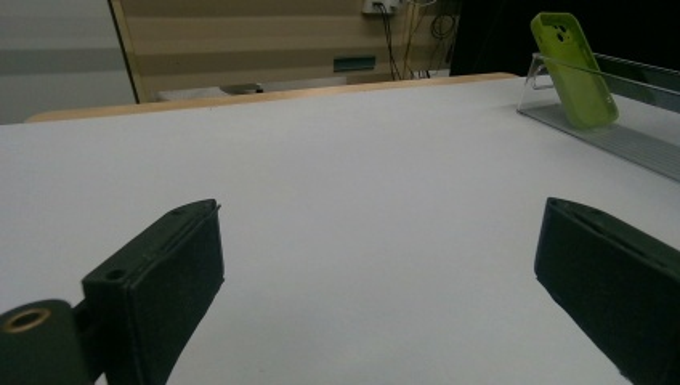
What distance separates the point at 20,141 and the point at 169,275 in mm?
357

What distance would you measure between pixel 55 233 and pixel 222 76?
4.311 ft

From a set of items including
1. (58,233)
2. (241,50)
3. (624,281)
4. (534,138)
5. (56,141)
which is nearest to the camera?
(624,281)

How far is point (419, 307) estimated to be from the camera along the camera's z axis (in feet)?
0.60

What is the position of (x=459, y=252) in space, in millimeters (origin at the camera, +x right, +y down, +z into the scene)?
(77, 39, 221)

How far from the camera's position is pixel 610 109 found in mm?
355

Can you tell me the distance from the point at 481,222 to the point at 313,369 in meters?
0.16

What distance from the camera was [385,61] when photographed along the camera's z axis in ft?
5.47

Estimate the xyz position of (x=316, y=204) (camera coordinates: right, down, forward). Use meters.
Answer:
(-0.016, 0.009, 0.256)

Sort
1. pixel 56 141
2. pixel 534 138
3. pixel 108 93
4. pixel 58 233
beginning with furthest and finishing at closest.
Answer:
pixel 108 93 > pixel 534 138 > pixel 56 141 > pixel 58 233

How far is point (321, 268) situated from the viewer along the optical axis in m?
0.20

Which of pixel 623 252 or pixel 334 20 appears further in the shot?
pixel 334 20

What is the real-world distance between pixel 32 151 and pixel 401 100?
15.61 inches

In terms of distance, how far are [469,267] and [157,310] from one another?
186 mm

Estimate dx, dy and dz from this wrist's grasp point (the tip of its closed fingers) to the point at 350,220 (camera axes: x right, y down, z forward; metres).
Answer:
(-0.003, 0.013, 0.130)

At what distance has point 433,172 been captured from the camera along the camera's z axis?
306 mm

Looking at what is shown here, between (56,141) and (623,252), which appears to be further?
(56,141)

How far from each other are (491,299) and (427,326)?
44 millimetres

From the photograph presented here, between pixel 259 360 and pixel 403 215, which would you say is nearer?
pixel 259 360

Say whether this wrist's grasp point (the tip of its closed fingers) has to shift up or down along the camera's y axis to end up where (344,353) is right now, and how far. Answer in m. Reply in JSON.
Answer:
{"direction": "down", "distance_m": 0.068}

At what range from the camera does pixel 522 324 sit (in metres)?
0.18

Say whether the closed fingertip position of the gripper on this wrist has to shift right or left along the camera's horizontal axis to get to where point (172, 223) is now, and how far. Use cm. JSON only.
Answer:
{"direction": "left", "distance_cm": 4.8}

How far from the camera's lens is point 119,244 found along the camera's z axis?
0.687ft

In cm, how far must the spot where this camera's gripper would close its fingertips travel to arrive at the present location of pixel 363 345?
8.3

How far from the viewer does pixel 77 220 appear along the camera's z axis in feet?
0.74

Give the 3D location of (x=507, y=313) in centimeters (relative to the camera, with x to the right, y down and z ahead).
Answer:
(8.9, 6.4, 18.3)

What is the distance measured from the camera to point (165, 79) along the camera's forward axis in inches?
51.83
